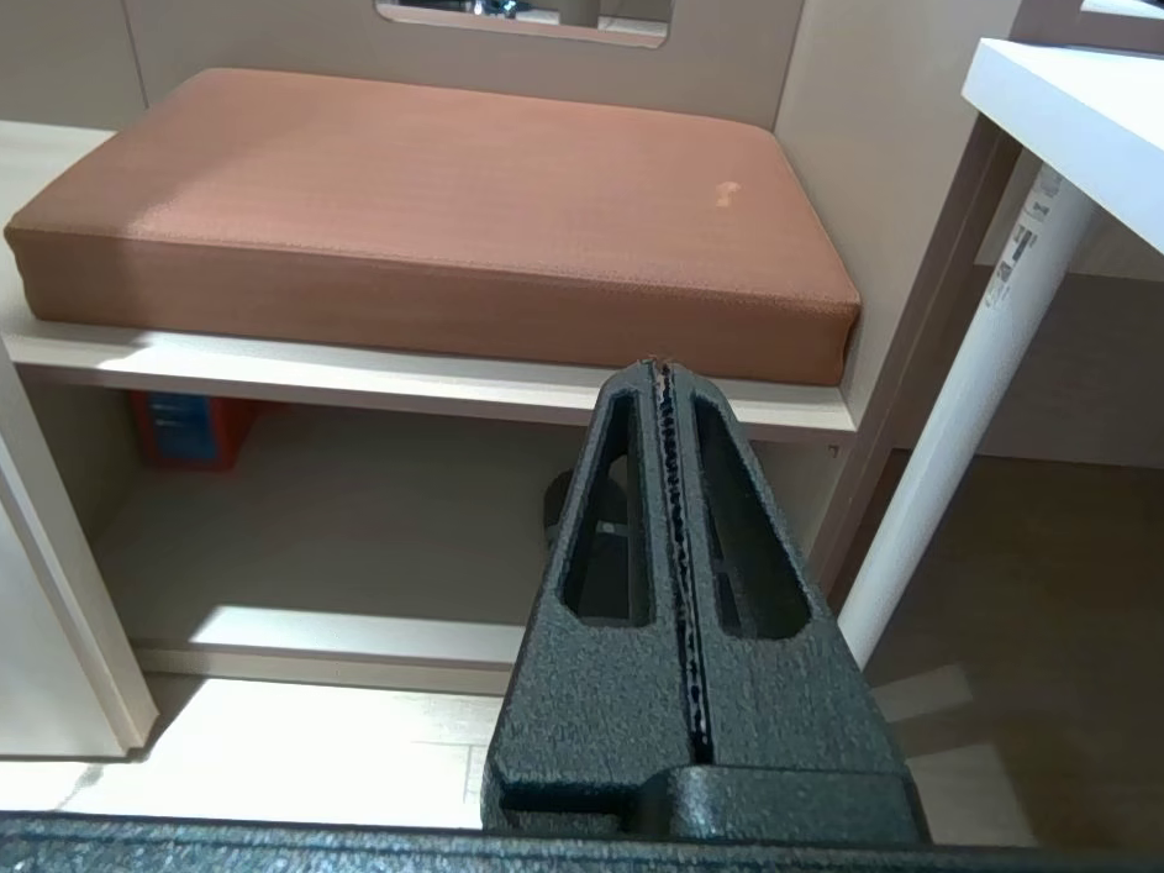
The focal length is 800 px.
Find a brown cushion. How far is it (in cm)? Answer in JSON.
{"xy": [333, 210], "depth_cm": 64.7}
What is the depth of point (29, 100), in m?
0.90
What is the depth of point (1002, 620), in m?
1.01
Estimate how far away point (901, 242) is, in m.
0.57
